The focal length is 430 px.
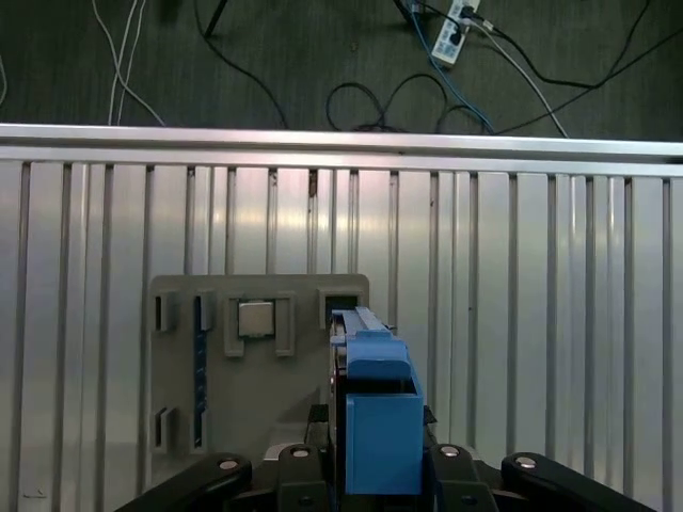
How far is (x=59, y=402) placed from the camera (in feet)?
1.326

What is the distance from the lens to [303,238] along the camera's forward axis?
416mm

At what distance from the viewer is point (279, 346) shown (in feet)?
1.296

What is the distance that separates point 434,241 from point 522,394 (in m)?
0.174

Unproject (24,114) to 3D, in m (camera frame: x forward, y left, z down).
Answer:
(1.254, 0.944, -0.439)

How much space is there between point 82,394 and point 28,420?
5.6 cm

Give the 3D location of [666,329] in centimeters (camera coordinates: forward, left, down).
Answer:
(42.6, -33.4, 6.9)

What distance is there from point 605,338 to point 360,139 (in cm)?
31.7

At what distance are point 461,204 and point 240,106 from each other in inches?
40.20

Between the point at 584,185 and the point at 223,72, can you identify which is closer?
the point at 584,185

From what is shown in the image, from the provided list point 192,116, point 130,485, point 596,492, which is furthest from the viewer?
point 192,116

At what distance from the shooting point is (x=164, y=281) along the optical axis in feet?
1.316

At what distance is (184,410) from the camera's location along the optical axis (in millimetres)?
399

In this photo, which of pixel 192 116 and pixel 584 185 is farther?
pixel 192 116

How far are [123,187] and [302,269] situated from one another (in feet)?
0.634

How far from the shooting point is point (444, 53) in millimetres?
1271

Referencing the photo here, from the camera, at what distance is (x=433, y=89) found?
128.4 centimetres

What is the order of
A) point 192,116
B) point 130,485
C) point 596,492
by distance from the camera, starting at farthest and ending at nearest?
point 192,116, point 130,485, point 596,492

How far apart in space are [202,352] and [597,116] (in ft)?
4.640

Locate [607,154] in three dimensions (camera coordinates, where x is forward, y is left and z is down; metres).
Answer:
(0.426, -0.273, -0.109)

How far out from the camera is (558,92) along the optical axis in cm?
130.5

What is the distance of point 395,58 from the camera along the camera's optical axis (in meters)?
1.281

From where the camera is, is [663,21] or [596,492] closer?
[596,492]
